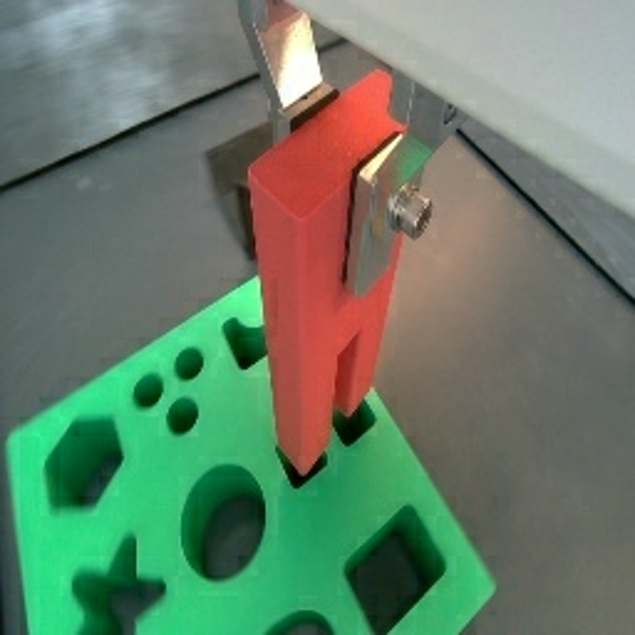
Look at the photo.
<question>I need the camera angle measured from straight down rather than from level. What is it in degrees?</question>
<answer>36 deg</answer>
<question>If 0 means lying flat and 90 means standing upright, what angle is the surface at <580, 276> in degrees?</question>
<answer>0 deg</answer>
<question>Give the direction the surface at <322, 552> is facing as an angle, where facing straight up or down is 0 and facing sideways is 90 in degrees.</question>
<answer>1 deg</answer>
